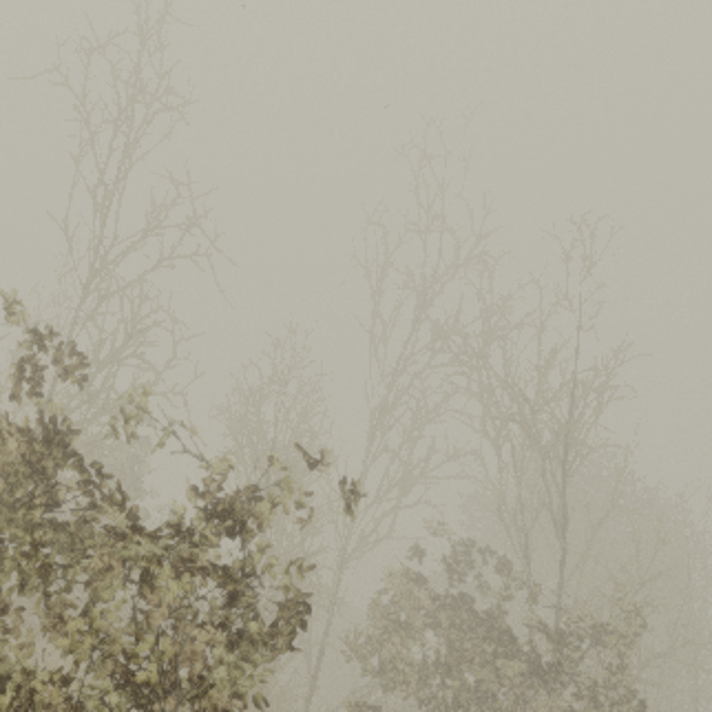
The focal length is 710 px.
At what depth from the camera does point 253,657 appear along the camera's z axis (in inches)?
226

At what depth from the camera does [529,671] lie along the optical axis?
12.2 metres

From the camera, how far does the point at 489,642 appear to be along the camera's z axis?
12.3 m

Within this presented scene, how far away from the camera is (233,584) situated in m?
5.61

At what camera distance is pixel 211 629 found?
5477 millimetres

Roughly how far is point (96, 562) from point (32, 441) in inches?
49.6

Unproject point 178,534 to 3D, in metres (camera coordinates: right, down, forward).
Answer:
(-1.36, 1.28, 5.36)

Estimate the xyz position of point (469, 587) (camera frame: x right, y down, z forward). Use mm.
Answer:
(3724, 8185, 29280)

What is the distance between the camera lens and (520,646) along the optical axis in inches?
510

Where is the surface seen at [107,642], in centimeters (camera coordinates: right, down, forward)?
(-189, 208, 538)

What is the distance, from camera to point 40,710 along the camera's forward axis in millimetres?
5291

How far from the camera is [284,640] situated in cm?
592

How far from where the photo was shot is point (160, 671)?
5069 mm
